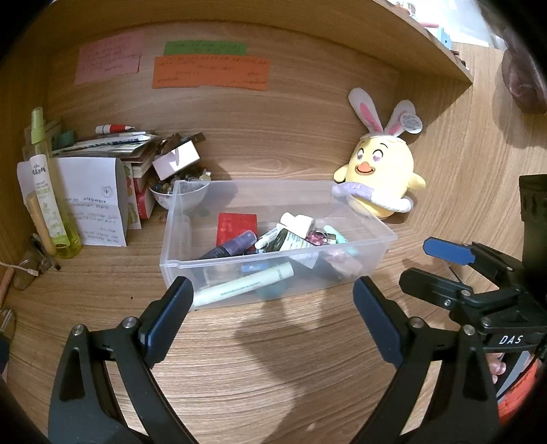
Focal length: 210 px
Please determine how far apart the yellow chick plush @ (381, 174) and the small bowl @ (163, 198) are.
a. 162 centimeters
b. 337 centimeters
c. 78 centimeters
d. 38 centimeters
d

I need to know which is nearer the camera, the small bowl @ (163, 198) or the yellow chick plush @ (381, 174).
a. the small bowl
b. the yellow chick plush
a

Looking at this photo, is the red box @ (237, 225) or the pale green tube @ (243, 285) farther from where the picture was taken?
a. the red box
b. the pale green tube
a

is point (375, 199) behind the dark purple bottle @ (229, 248) depth-wise
a. Yes
b. No
a

